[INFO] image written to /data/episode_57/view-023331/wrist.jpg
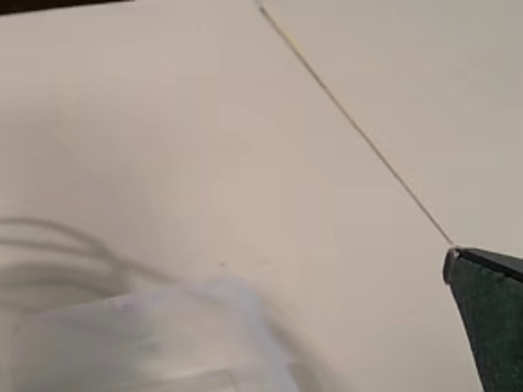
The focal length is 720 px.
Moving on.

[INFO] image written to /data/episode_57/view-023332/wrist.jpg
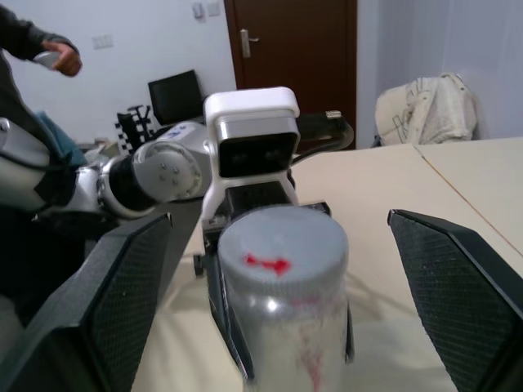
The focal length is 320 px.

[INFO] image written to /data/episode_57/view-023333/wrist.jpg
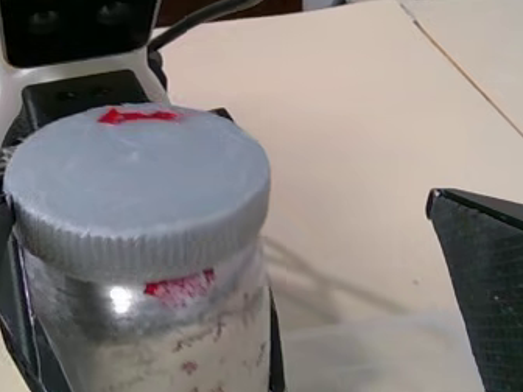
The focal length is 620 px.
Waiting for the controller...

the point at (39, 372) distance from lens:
116 mm
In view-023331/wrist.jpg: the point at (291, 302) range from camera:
347 mm
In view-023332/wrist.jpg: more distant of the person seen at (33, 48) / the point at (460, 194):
the person seen at (33, 48)
